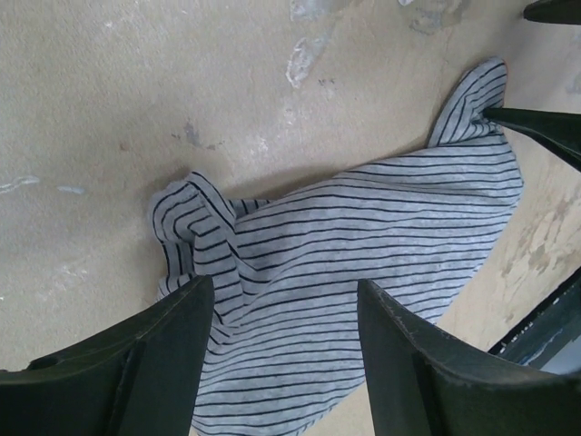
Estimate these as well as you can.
Operator: right shift needed to reach the striped cloth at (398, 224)?
Robot: yep
Operator: How far does the striped cloth lie from the point of view of this shot? Tell me briefly.
Robot: About 22.3 centimeters.
